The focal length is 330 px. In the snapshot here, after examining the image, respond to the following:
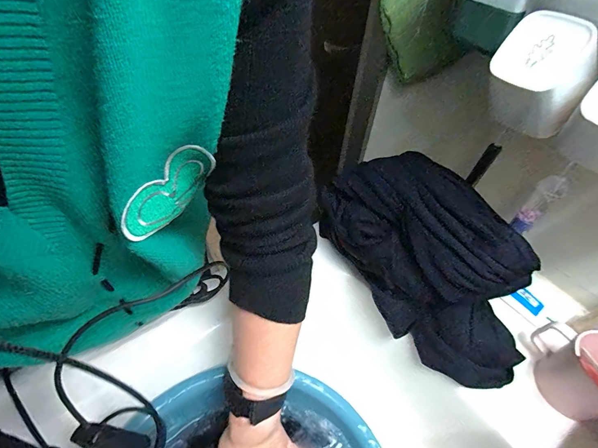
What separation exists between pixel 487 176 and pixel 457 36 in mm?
202

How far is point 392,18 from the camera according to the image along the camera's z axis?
509 millimetres

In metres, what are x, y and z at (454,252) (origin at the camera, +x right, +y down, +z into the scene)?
(0.163, 0.030, 0.345)

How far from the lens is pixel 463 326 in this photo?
38.4 centimetres

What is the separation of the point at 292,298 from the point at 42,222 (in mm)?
192

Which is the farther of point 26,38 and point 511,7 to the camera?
point 511,7

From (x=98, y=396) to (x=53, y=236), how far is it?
0.255m

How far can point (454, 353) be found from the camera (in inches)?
14.92

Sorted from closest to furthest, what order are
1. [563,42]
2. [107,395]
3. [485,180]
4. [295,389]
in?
[563,42], [107,395], [295,389], [485,180]

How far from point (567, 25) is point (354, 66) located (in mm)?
433

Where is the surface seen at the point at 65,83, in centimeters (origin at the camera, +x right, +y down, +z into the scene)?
(-11.1, -6.7, 15.3)

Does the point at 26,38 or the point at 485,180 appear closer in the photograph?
the point at 26,38

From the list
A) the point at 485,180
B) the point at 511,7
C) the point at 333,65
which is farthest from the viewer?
the point at 333,65

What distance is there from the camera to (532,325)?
448mm

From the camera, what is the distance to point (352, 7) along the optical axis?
1.965 feet

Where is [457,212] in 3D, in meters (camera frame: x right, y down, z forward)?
(0.173, -0.012, 0.359)

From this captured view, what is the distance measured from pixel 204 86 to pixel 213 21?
3.0cm

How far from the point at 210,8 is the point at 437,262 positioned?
1.040ft

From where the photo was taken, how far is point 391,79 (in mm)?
593

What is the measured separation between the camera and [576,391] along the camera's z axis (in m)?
0.381

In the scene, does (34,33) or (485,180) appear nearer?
(34,33)

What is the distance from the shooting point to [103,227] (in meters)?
0.213

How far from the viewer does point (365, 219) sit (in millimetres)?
414
